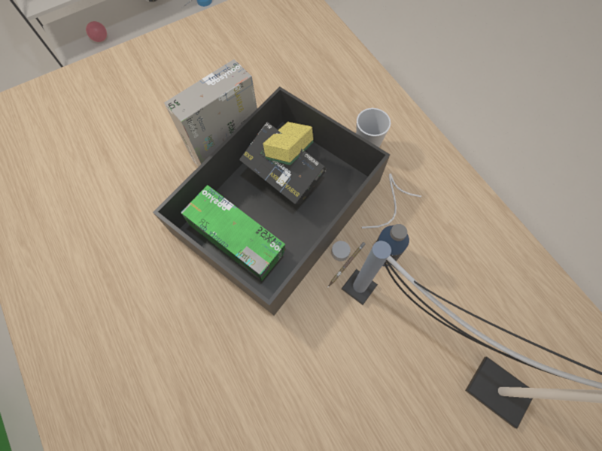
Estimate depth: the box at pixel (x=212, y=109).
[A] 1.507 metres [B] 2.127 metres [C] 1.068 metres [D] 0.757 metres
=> D
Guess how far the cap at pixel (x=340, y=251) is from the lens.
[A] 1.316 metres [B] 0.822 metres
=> B
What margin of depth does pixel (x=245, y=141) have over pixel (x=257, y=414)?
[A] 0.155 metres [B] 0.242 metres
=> A
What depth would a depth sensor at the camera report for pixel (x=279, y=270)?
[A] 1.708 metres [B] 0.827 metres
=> B
